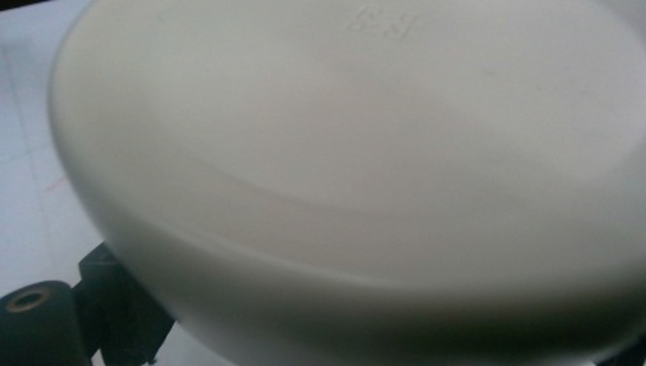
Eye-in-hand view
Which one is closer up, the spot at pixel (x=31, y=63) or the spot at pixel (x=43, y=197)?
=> The nearer one is the spot at pixel (x=43, y=197).
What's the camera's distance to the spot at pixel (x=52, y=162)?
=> Maybe 202 mm.
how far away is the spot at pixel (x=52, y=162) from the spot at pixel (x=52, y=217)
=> Estimated: 46 mm.
